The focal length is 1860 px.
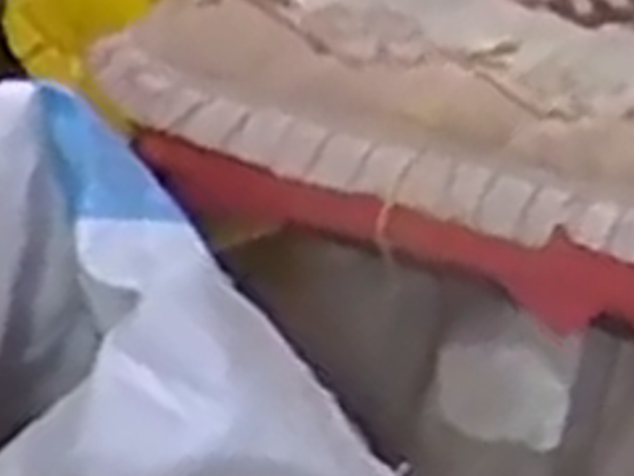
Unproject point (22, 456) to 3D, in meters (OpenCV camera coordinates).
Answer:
(-0.136, 0.101, 0.866)

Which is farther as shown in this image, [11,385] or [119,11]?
[119,11]

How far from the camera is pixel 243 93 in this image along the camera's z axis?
101.9 centimetres

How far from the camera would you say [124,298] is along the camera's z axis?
0.82 meters

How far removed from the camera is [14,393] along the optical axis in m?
0.99

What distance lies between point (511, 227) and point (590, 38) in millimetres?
151

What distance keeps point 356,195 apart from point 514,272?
92 millimetres

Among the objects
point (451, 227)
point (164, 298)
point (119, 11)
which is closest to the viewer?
point (164, 298)

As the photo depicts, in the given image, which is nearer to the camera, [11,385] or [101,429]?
[101,429]

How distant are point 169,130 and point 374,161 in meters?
0.11

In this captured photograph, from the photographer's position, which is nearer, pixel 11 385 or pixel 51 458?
pixel 51 458

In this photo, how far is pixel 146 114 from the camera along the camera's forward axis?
40.21 inches

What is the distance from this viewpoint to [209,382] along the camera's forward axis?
32.76 inches

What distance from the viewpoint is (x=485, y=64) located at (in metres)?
1.01

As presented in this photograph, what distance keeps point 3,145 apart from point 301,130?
18.7cm

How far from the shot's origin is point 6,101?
84.9 centimetres

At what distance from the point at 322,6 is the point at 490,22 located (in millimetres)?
96

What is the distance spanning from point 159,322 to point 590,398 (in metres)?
0.37

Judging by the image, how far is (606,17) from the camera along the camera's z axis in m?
1.04

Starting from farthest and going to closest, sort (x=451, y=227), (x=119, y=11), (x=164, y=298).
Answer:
(x=119, y=11), (x=451, y=227), (x=164, y=298)

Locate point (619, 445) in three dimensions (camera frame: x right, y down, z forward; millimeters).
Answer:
(184, 126, 1116)

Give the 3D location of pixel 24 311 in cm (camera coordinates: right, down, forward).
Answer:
(-15.1, 3.8, 97.3)

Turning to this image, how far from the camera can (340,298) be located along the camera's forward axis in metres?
1.22
